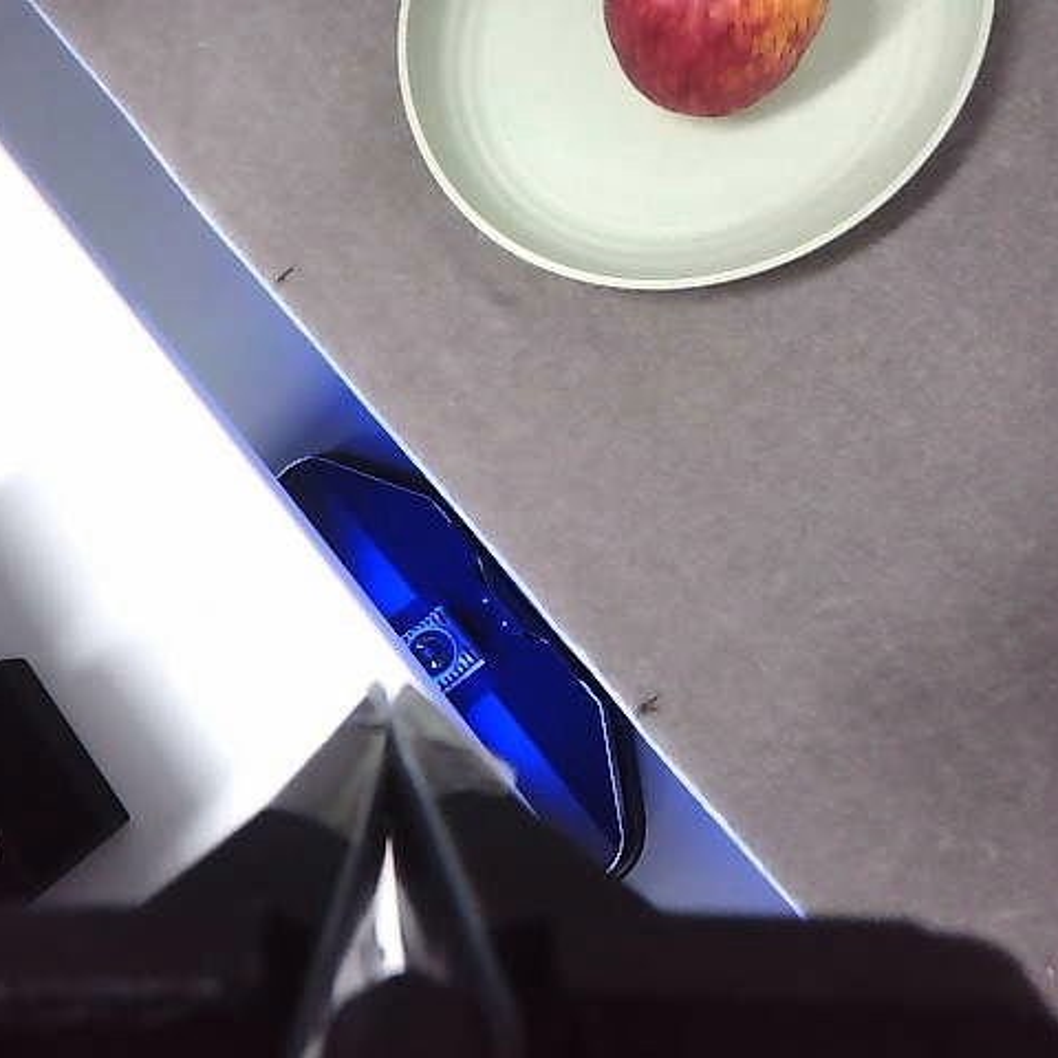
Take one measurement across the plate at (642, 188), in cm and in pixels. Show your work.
Physical span ≈ 17.9 cm
Edge pixels: (419, 144), (935, 144)
Apparent span = 935 - 419 = 516 px
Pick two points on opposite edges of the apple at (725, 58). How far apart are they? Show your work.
Physical span ≈ 5.9 cm
Edge pixels: (618, 58), (801, 58)
Apparent span = 801 - 618 = 183 px
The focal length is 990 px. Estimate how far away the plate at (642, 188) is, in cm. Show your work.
Depth = focal length * physical span / apparent span = 990 * 17.9 / 516 = 34.3 cm
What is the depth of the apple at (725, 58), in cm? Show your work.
Depth = focal length * physical span / apparent span = 990 * 5.9 / 183 = 31.9 cm
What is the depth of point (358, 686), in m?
0.374
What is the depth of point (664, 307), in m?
0.365
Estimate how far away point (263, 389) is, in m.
1.242
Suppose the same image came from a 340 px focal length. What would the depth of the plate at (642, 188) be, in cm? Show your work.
Depth = focal length * physical span / apparent span = 340 * 17.9 / 516 = 11.8 cm
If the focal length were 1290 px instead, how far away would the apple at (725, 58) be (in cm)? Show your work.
Depth = focal length * physical span / apparent span = 1290 * 5.9 / 183 = 41.6 cm
